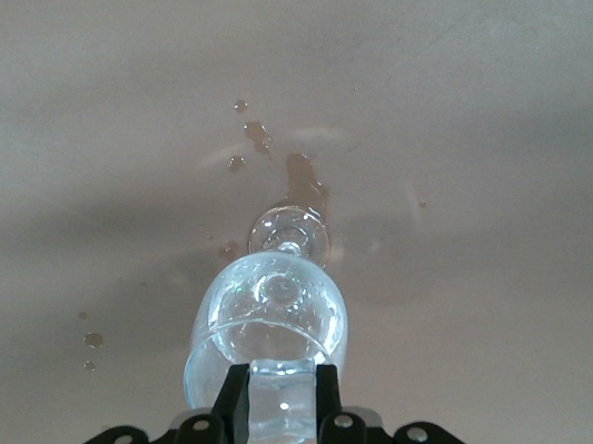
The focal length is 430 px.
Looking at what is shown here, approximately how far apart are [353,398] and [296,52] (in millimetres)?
307

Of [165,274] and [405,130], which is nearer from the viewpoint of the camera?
[405,130]

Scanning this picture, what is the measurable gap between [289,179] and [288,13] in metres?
0.124

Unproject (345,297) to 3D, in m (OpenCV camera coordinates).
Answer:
(0.043, 0.066, 0.373)

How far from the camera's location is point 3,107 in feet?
1.153

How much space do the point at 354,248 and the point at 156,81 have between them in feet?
0.678

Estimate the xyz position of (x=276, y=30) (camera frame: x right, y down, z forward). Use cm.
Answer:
(-1.5, -14.4, 32.5)

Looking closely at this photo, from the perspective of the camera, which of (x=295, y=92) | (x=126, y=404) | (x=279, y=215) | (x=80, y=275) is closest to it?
(x=295, y=92)

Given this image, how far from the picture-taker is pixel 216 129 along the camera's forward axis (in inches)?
13.60

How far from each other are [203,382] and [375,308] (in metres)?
0.229

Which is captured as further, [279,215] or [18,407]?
[18,407]

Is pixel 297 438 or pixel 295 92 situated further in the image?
pixel 295 92

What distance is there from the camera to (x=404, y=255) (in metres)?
0.361

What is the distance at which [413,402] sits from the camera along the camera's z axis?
15.53 inches

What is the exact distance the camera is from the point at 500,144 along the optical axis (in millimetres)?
335

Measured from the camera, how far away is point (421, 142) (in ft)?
1.110

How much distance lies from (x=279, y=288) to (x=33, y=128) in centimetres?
28.7

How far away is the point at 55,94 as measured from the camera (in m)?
0.346

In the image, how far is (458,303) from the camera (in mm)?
368

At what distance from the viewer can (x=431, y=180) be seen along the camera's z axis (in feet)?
1.132

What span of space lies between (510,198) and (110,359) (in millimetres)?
381

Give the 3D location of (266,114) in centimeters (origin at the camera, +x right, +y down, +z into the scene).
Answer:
(-2.3, -8.4, 34.0)

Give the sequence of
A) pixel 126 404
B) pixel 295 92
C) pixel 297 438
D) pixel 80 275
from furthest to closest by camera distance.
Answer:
pixel 126 404
pixel 80 275
pixel 295 92
pixel 297 438
